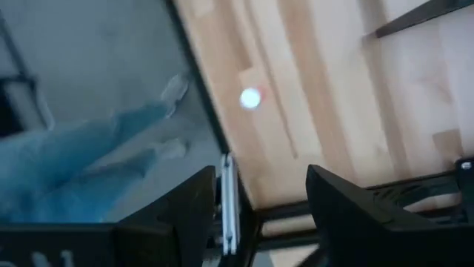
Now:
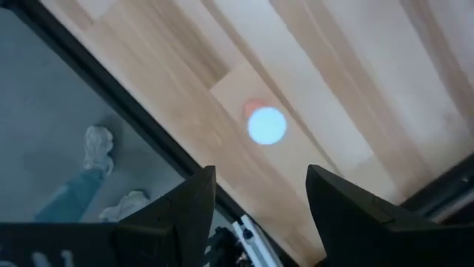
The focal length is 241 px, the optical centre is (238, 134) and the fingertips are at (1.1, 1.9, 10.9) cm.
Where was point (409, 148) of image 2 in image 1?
[345, 156]
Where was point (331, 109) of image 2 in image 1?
[303, 110]
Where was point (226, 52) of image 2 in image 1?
[254, 55]
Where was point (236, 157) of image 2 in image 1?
[238, 115]
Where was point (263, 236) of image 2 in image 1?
[235, 170]
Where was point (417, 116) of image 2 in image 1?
[356, 138]
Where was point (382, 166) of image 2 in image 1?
[325, 161]
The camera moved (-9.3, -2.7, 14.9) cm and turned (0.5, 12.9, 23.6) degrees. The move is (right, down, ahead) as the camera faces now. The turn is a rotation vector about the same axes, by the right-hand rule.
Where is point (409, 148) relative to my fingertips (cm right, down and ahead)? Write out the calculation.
Same point in image 1: (345, 156)
Lens distortion: small
With the camera's turn undone = (345, 156) rotated by (-0.5, -12.9, -23.6) degrees = (287, 125)
Disparity in x = 287 - 409 = -122 px
Pixels from centre = 287 - 238 = 49 px
Depth = (focal length · move right - pixels from centre · move ahead) / disparity = (241 · (-9.3) - 49 · 14.9) / (-122) = (-2241.3 - 730.1) / (-122) = -2971.4 / (-122) = 24.4 cm
Right of the camera ≈ 17.6 cm
Down from the camera ≈ 1.4 cm
From the fingertips = (right, down, depth) - fingertips = (17.6, 1.4, 24.4) - (1.1, 1.9, 10.9) = (16.5, -0.5, 13.5) cm
Would the fingertips close on that exact spot? no
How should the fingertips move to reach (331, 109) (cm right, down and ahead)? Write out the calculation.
Same point in image 1: (303, 110)
Lens distortion: small
With the camera's turn undone = (303, 110) rotated by (-0.5, -12.9, -23.6) degrees = (235, 100)
Disparity in x = 235 - 331 = -96 px
Pixels from centre = 235 - 238 = -3 px
Depth = (focal length · move right - pixels from centre · move ahead) / disparity = (241 · (-9.3) - (-3) · 14.9) / (-96) = (-2241.3 - (-44.7)) / (-96) = -2196.6 / (-96) = 22.9 cm
Right of the camera = (x - centre x) · depth / focal length = (331 - 238) · 22.9 / 241 = 8.8 cm
Down from the camera = (y - centre y) · depth / focal length = (109 - 134) · 22.9 / 241 = -2.4 cm
From the fingertips = (right, down, depth) - fingertips = (8.8, -2.4, 22.9) - (1.1, 1.9, 10.9) = (7.7, -4.3, 12.0) cm
Would the fingertips close on that exact spot? no
